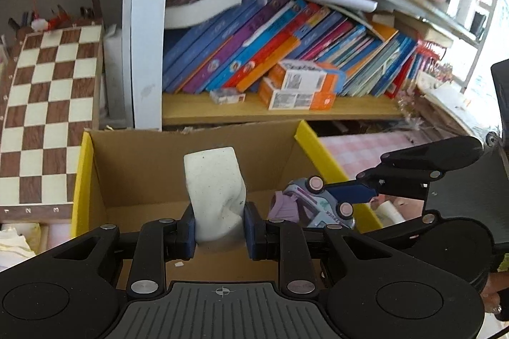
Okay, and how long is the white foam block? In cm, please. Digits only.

5.4

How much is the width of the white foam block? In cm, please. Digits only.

2.9

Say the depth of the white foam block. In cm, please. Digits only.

13.6

